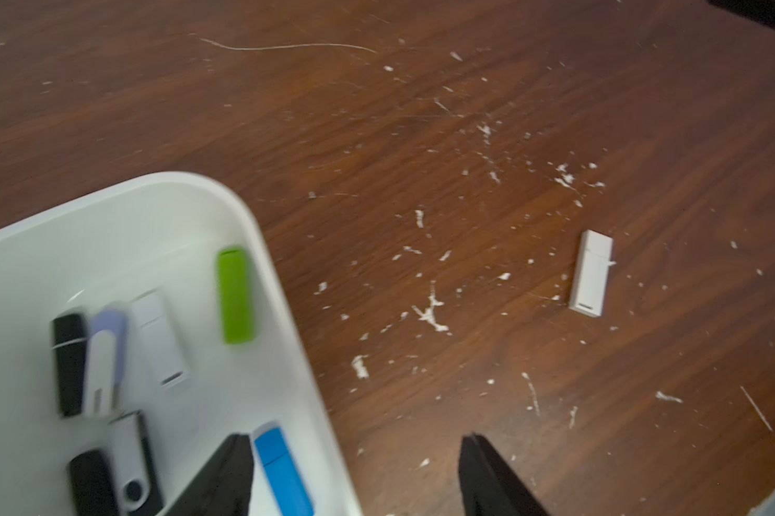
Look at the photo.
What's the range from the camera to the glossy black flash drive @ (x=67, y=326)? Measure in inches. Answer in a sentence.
The depth of the glossy black flash drive @ (x=67, y=326) is 8.5 in.
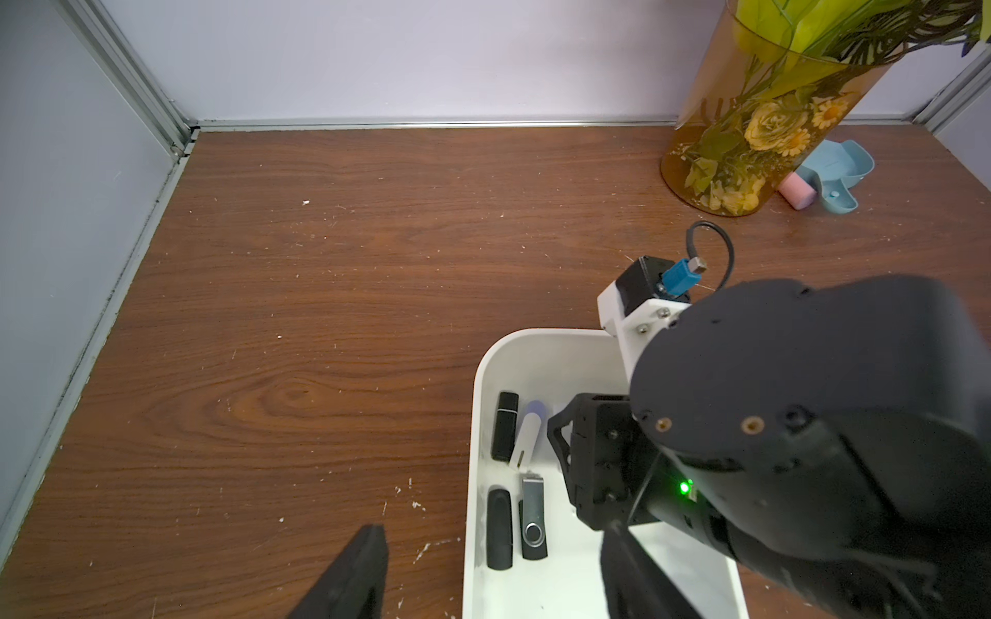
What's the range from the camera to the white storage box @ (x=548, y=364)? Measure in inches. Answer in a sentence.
The depth of the white storage box is 12.3 in.
